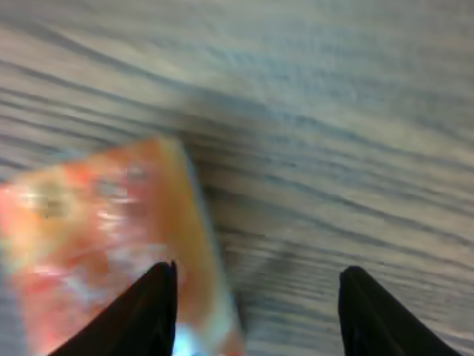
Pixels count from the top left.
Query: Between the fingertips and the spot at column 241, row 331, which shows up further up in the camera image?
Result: the fingertips
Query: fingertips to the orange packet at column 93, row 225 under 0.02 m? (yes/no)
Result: no
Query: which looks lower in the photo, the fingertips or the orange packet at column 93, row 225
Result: the fingertips
